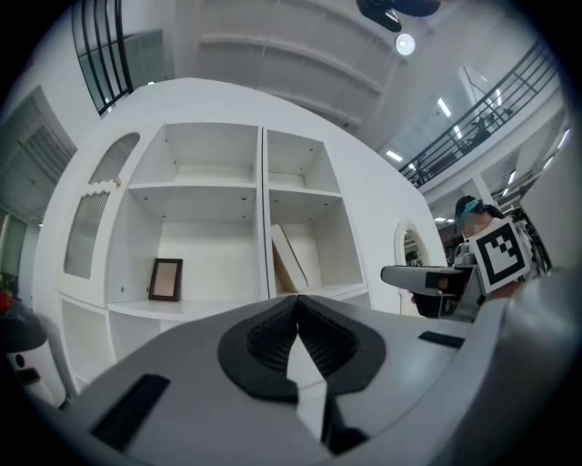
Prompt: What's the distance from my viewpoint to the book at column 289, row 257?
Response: 16.3 inches

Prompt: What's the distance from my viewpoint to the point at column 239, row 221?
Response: 21.3 inches

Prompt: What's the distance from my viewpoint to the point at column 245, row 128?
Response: 18.2 inches

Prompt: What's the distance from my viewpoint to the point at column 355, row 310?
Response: 3.0 inches

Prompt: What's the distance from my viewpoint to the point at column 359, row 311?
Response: 2.9 inches

